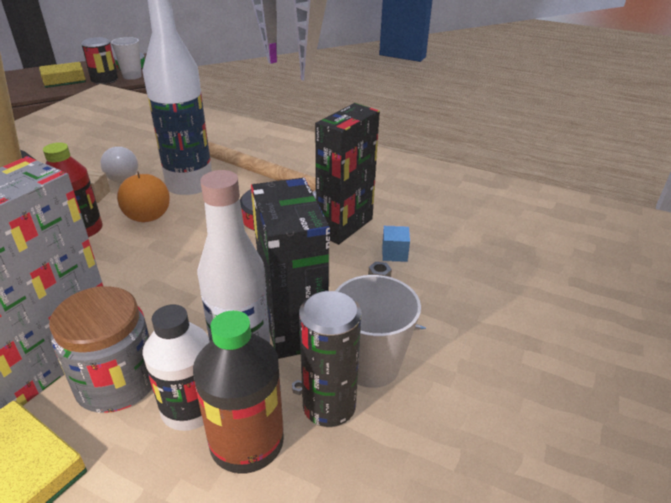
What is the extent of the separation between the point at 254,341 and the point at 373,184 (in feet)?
1.291

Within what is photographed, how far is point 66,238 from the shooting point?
1.713ft

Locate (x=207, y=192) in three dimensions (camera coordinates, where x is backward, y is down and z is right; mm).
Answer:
(-440, -47, -102)

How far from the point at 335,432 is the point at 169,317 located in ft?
0.628

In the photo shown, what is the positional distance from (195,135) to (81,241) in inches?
12.79

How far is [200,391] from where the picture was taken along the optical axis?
44.0cm

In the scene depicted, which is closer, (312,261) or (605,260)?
(312,261)

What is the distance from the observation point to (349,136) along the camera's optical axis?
0.680 metres

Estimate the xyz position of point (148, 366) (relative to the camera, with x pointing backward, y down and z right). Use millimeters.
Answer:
(-485, 101, -165)

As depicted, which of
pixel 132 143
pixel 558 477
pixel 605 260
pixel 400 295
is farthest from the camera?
pixel 132 143

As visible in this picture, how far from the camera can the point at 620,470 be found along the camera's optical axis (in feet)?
1.638

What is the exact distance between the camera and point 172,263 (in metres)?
0.728

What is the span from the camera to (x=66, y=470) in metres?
0.467

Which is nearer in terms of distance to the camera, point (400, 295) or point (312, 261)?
point (312, 261)

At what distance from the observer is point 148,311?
2.150 feet

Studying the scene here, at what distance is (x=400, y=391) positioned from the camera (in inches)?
22.29

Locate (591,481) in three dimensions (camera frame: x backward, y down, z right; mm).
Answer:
(-490, 205, 228)

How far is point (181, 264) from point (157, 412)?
23.4 centimetres

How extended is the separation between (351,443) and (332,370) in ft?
0.294

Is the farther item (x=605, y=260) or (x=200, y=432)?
(x=605, y=260)

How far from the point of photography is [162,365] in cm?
47.5

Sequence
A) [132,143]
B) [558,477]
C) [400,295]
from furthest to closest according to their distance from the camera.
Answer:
[132,143]
[400,295]
[558,477]

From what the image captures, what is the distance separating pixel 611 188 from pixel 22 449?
2.368 metres
